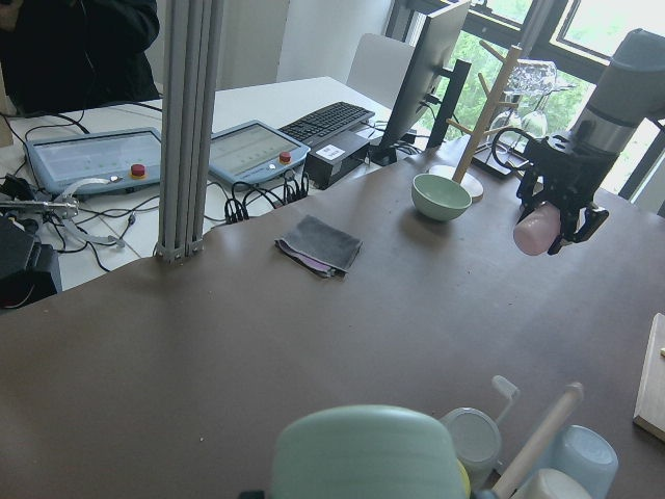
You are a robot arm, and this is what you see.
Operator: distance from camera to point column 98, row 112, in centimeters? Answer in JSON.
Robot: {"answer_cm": 125.6}
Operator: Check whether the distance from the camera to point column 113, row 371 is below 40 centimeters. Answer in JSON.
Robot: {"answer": false}
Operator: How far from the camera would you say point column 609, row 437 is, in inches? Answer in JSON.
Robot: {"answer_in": 27.0}
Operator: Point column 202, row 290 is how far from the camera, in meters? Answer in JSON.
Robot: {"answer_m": 0.718}
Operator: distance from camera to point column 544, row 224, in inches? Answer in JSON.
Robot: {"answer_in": 26.2}
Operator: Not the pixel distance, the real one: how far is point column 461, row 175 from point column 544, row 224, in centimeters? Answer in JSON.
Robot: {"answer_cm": 53.9}
